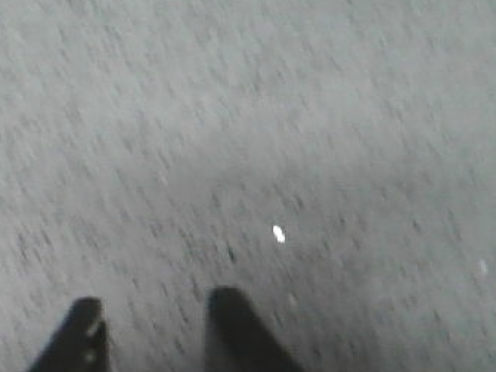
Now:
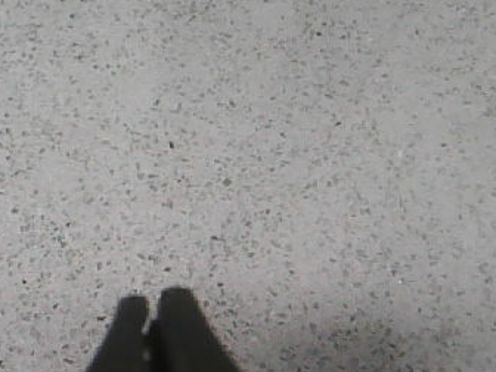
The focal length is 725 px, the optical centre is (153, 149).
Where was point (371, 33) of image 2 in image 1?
[455, 113]
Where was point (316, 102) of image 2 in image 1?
[394, 203]
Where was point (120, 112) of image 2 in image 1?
[174, 215]
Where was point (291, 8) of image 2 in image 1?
[367, 79]
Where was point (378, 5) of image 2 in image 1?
[464, 76]
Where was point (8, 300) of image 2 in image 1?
out of view
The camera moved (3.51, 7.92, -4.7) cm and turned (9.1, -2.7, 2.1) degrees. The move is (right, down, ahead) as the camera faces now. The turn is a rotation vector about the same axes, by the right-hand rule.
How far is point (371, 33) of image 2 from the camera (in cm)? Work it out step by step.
In image 1: (455, 113)
Lens distortion: small
Without the rotation = (455, 113) rotated by (-9.1, 2.7, -2.1) degrees = (498, 217)
Parallax in y = 217 - 33 = 184 px
Pixels from centre = 217 - 149 = 68 px
Depth = (focal length × move down - pixels from centre × move ahead) / parallax = (725 × 7.92 - 68 × (-4.7)) / 184 = (5742 - (-319.6)) / 184 = 6061.6 / 184 = 32.9 cm
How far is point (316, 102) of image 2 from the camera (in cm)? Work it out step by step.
In image 1: (394, 203)
Lens distortion: small
Without the rotation = (394, 203) rotated by (-9.1, 2.7, -2.1) degrees = (443, 313)
Parallax in y = 313 - 102 = 211 px
Pixels from centre = 313 - 149 = 164 px
Depth = (focal length × move down - pixels from centre × move ahead) / parallax = (725 × 7.92 - 164 × (-4.7)) / 211 = (5742 - (-770.8)) / 211 = 6512.8 / 211 = 30.9 cm
